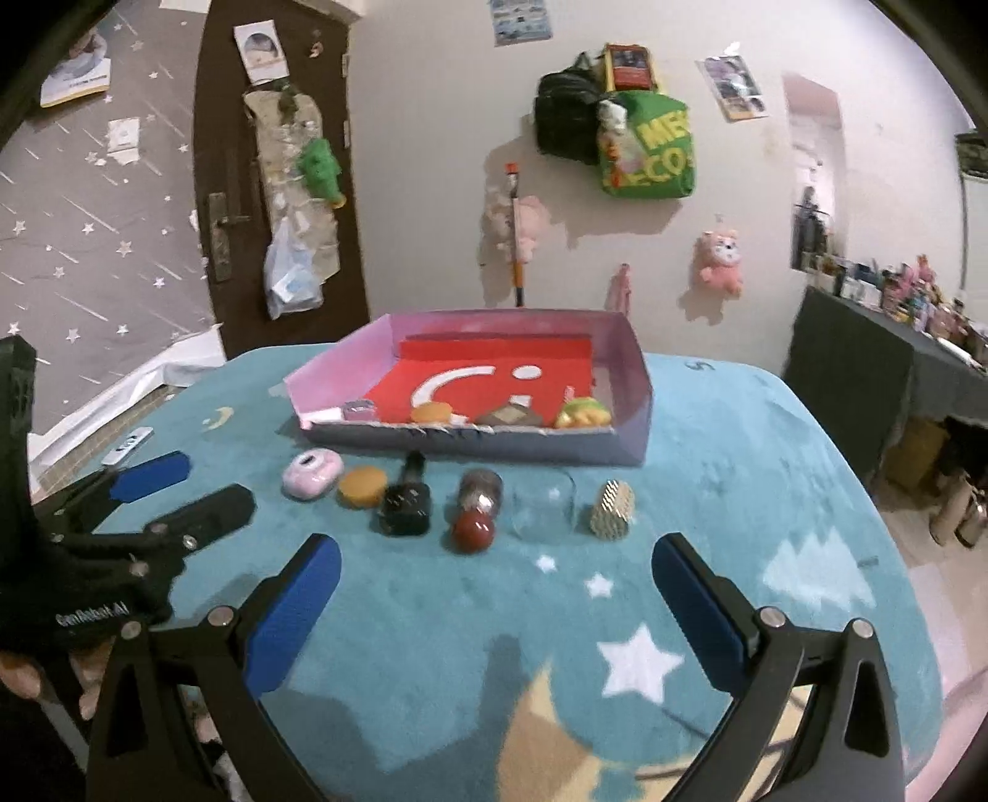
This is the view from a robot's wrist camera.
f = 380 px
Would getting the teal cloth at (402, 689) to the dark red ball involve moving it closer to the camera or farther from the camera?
Farther
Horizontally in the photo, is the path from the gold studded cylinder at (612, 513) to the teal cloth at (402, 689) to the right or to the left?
Left
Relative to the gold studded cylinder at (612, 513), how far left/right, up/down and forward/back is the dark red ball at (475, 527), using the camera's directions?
3.2 inches to the left, then 0.3 inches down, then 0.1 inches forward
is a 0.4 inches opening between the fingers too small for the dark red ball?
Yes
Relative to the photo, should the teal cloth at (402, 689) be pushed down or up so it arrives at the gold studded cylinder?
Up
